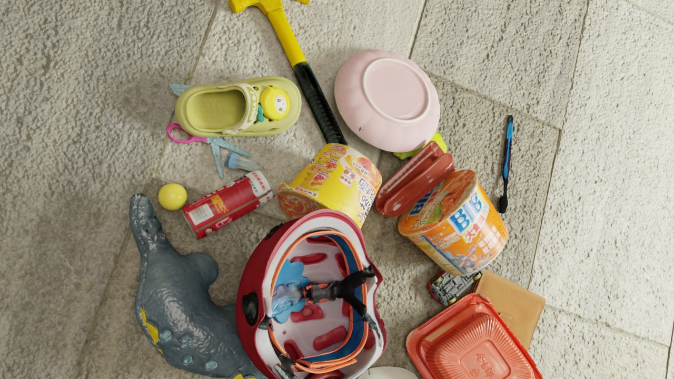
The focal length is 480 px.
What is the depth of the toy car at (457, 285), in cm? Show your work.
Edges: (444, 306), (481, 271)
Physical span across the line of sight ≈ 8.6 cm
Span in pixels = √((481 - 444)² + (306 - 271)²) = 51 px
Distance = focal length · physical span / span in pixels = 480 · 8.6 / 51 = 80.9 cm
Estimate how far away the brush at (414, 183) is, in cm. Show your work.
Edges: (379, 213), (450, 153)
Physical span across the line of sight ≈ 15.0 cm
Span in pixels = √((450 - 379)² + (213 - 153)²) = 93 px
Distance = focal length · physical span / span in pixels = 480 · 15.0 / 93 = 77.4 cm
